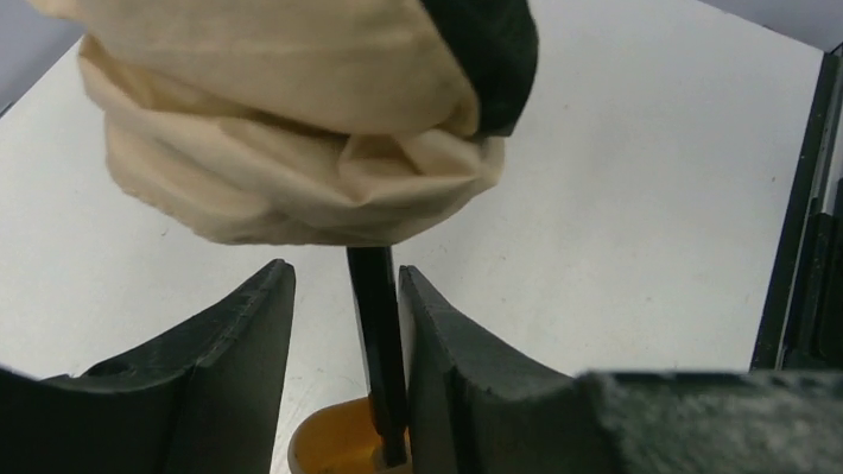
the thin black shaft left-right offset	14 millimetres right.
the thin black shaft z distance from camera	141 millimetres.
